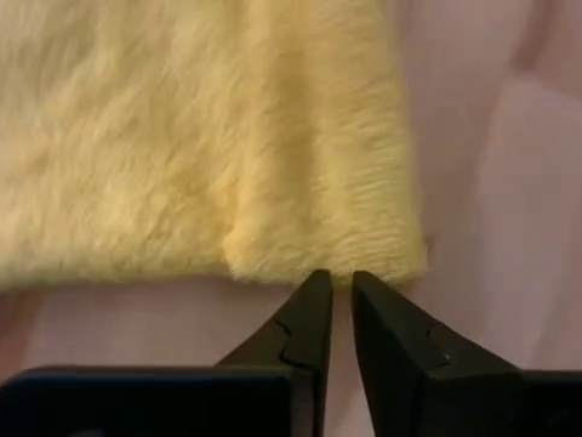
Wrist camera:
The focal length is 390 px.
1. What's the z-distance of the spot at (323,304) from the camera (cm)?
The camera is 8.1 centimetres from the spot at (323,304).
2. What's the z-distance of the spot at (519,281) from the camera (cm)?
The camera is 13.8 centimetres from the spot at (519,281).
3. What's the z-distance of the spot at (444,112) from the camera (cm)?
The camera is 13.7 centimetres from the spot at (444,112).
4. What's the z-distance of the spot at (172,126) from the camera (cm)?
The camera is 11.2 centimetres from the spot at (172,126).
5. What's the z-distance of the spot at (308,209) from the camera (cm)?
The camera is 10.8 centimetres from the spot at (308,209).
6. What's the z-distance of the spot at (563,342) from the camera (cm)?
The camera is 13.8 centimetres from the spot at (563,342).
